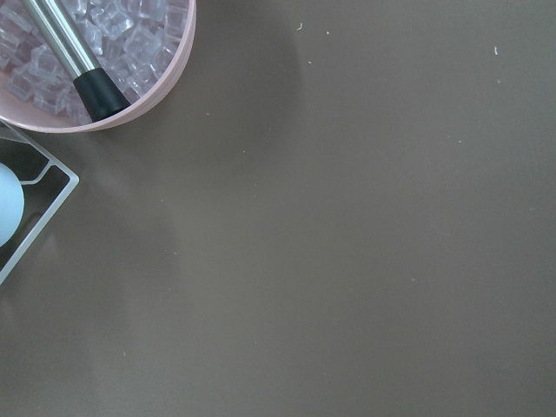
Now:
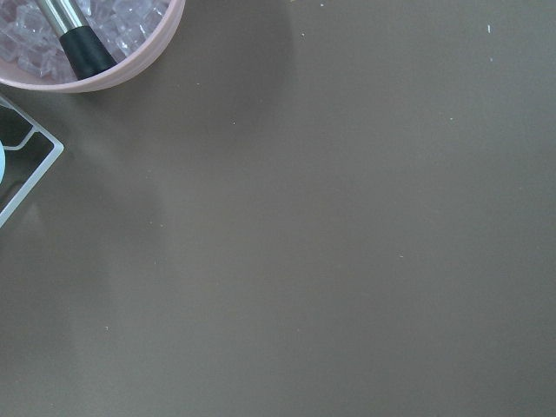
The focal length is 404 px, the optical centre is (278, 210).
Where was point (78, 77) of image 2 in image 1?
[92, 118]
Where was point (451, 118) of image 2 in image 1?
[459, 141]
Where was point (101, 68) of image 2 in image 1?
[114, 109]
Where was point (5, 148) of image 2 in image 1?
[22, 183]
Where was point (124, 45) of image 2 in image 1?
[136, 85]
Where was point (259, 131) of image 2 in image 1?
[268, 159]
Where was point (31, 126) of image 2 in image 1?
[47, 160]
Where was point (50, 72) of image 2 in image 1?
[65, 108]
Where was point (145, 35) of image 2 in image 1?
[156, 74]
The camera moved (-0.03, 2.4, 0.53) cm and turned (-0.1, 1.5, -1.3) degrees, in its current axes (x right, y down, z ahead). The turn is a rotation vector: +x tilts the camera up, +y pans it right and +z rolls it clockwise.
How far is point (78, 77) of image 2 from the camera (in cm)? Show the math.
Same point in image 1: (92, 118)
Lens distortion: small
With the camera's turn undone = (92, 118) rotated by (0.1, -1.5, 1.3) degrees = (81, 112)
Disparity in y = 112 − 77 = 35 px
Pixels from centre = 112 − 210 = -98 px
Depth = (focal length × move down − pixels from centre × move ahead) / disparity = (404 × 2.4 − (-98) × 0.53) / 35 = (969.6 − (-51.94)) / 35 = 1021.54 / 35 = 29.2 cm
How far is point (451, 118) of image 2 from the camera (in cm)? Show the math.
Same point in image 1: (459, 141)
Lens distortion: small
With the camera's turn undone = (459, 141) rotated by (0.1, -1.5, 1.3) degrees = (448, 145)
Disparity in y = 145 − 118 = 27 px
Pixels from centre = 145 − 210 = -65 px
Depth = (focal length × move down − pixels from centre × move ahead) / disparity = (404 × 2.4 − (-65) × 0.53) / 27 = (969.6 − (-34.45)) / 27 = 1004.05 / 27 = 37.2 cm
